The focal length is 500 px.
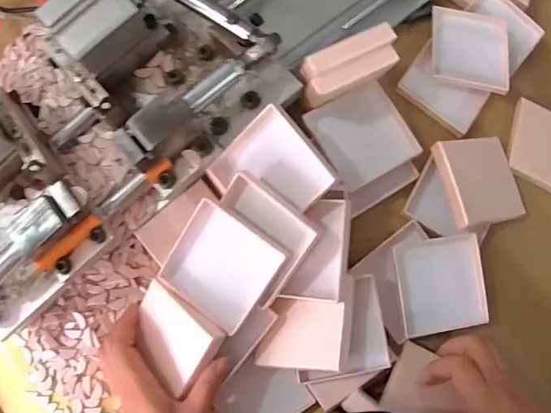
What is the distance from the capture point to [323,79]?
397mm

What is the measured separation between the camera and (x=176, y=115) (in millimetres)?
366

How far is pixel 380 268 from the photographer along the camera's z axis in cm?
44.3

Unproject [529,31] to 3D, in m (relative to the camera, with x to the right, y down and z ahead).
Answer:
(0.273, -0.189, 0.462)

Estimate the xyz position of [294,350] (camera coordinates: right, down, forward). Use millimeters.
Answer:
(17, 118, 403)

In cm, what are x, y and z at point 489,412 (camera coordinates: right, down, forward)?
(16.7, 15.1, 33.3)

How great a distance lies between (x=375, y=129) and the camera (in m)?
0.443

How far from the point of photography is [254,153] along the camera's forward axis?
0.411m

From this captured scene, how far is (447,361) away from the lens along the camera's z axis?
0.374 metres

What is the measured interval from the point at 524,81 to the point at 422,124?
0.437 ft

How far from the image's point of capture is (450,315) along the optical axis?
1.351 ft

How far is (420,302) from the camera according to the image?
0.422 metres

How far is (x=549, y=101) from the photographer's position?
47.0 centimetres

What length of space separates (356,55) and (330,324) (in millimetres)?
223
